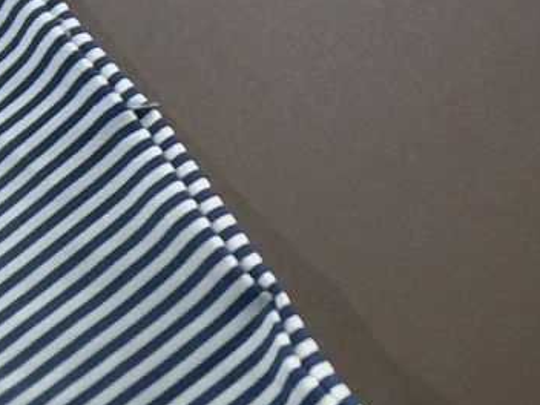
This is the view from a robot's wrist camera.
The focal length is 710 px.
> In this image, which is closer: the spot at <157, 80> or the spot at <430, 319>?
The spot at <430, 319>.
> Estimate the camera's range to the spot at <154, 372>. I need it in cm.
17.9cm.
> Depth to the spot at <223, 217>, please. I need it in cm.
18.1cm.
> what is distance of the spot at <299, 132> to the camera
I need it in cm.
18.4cm.
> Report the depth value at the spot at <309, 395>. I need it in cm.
16.6cm.
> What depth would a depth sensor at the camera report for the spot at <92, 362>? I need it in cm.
18.4cm.
